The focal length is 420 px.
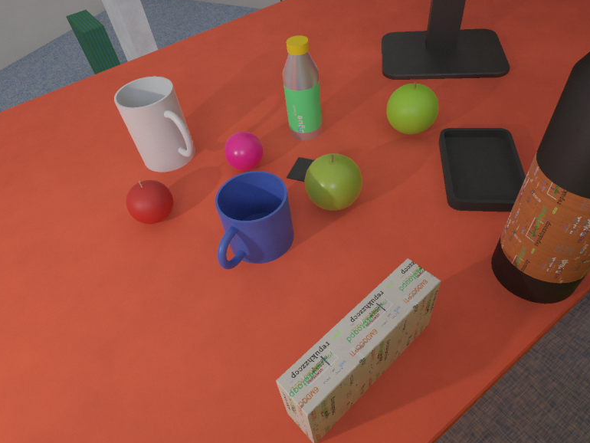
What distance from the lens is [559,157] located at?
0.33 m

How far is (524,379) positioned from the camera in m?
1.17

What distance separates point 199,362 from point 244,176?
0.716ft

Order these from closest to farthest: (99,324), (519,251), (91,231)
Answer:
(519,251) → (99,324) → (91,231)

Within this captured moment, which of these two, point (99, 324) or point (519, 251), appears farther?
point (99, 324)

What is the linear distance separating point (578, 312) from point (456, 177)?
102.8 cm

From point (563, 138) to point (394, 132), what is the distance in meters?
0.34

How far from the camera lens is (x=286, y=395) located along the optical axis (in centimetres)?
32.4

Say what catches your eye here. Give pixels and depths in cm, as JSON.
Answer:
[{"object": "tray", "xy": [480, 168], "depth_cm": 57.4}, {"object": "monitor", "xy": [444, 47], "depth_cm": 78.2}, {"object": "mug", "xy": [155, 123], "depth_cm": 58.0}, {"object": "box", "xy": [358, 349], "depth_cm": 33.6}]

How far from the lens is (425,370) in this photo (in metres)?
0.40

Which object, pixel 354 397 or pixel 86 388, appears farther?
pixel 86 388

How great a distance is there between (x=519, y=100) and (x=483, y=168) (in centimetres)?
18.8

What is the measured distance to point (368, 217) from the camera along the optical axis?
54.0 centimetres

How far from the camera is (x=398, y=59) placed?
77.6 cm

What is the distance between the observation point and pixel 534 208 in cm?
37.0

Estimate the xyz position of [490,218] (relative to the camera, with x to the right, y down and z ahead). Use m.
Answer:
(0.244, -0.003, 0.518)

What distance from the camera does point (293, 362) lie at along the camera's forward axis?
1.384 feet

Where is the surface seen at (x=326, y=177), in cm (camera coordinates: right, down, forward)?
(3.9, -5.4, 50.6)
